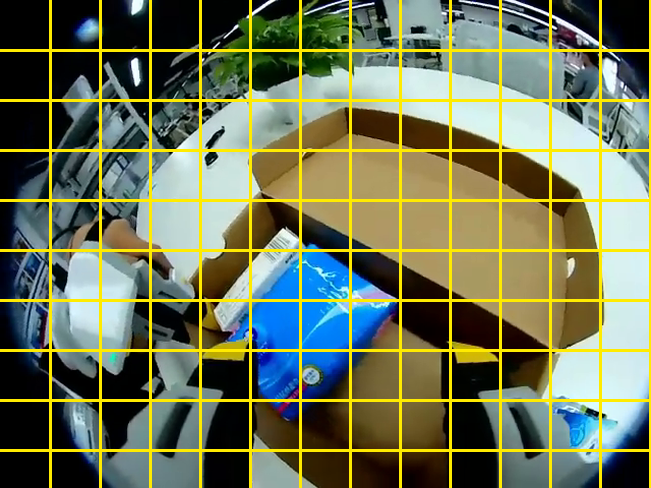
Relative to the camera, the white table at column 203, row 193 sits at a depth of 452 mm.
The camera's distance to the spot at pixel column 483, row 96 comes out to 388 mm.
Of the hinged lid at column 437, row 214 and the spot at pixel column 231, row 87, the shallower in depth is the hinged lid at column 437, row 214.
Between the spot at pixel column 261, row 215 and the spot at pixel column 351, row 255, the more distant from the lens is the spot at pixel column 261, row 215.
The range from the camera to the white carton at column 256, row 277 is 185 mm.
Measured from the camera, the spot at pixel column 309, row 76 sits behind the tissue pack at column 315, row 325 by 232 mm.
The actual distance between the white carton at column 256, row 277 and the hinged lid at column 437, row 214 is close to 165 mm.
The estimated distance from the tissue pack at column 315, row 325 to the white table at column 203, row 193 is 484 mm.
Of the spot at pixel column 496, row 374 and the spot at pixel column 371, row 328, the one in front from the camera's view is the spot at pixel column 496, row 374.
